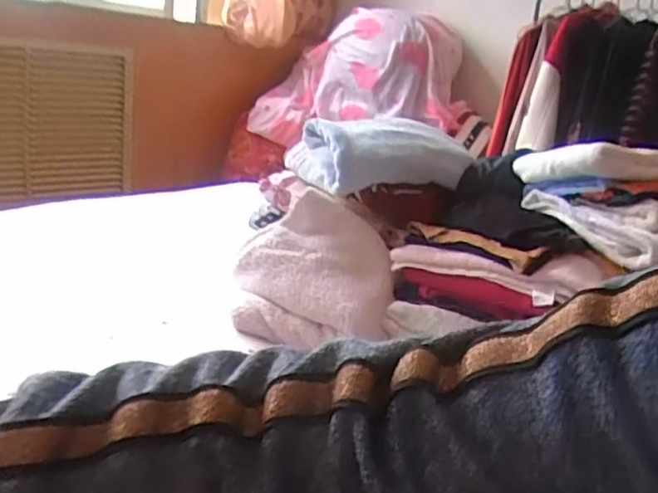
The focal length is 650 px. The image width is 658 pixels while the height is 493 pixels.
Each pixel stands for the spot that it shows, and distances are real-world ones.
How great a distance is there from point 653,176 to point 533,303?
0.29 meters

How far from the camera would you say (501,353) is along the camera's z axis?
0.763 ft

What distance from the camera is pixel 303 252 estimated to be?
1037 millimetres

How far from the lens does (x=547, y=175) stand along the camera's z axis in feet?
3.32

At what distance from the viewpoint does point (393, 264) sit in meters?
1.02

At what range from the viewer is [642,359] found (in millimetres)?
200

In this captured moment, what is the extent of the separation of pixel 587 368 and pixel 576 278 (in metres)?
0.68

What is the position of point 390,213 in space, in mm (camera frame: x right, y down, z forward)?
(106, -56, 1107)

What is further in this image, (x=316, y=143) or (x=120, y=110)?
(x=120, y=110)

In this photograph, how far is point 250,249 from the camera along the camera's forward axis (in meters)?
1.07

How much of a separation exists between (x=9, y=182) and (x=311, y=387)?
2645mm

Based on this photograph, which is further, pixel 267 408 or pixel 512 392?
pixel 267 408

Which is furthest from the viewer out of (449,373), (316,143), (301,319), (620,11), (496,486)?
(620,11)

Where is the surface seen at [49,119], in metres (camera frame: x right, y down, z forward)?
(-1.129, -0.515, 2.614)

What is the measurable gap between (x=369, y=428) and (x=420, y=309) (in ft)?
2.41

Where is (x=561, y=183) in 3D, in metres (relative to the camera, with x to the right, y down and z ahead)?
(0.358, -0.097, 0.999)

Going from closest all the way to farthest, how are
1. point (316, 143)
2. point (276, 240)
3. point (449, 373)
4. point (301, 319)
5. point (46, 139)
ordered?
point (449, 373) → point (301, 319) → point (276, 240) → point (316, 143) → point (46, 139)

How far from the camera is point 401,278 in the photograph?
3.285ft

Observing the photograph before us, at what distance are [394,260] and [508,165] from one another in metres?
0.26

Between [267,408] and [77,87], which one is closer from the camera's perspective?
[267,408]

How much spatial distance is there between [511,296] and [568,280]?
0.08 meters

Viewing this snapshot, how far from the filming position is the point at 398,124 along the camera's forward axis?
3.747 feet

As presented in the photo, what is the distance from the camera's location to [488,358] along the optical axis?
23.4cm
